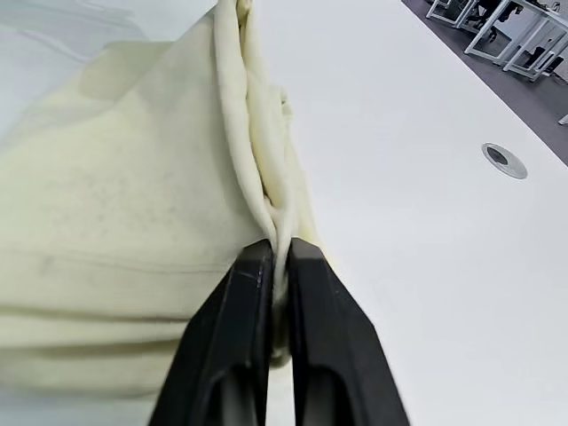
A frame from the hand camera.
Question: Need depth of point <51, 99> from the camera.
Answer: Estimated at 16.2 cm.

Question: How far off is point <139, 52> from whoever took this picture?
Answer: 20.5 cm.

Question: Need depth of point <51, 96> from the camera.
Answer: Looks like 16.4 cm.

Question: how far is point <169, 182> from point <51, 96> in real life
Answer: roughly 11.3 cm

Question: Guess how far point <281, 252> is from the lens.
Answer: I'd say 8.5 cm.

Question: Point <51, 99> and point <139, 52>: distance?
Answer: ~7.7 cm

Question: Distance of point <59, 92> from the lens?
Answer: Roughly 16.7 cm from the viewpoint.

